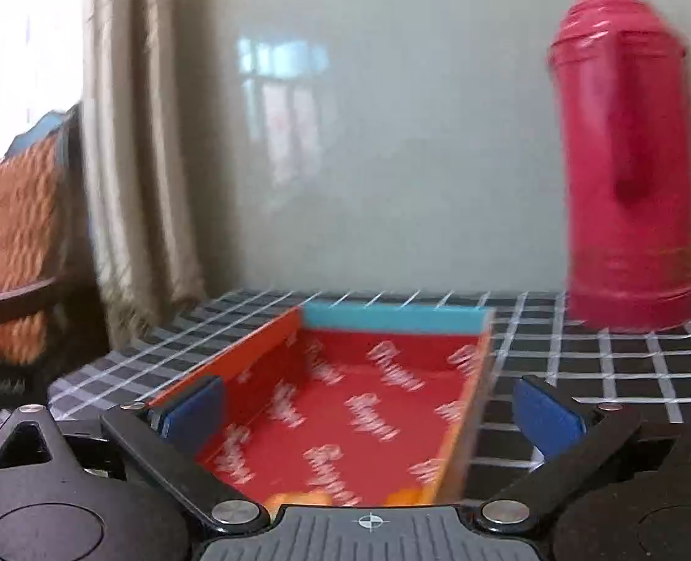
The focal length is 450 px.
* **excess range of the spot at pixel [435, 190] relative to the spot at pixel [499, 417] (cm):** 29
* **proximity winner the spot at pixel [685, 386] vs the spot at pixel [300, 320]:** spot at pixel [685, 386]
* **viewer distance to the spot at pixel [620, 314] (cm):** 37
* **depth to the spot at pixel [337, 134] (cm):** 62
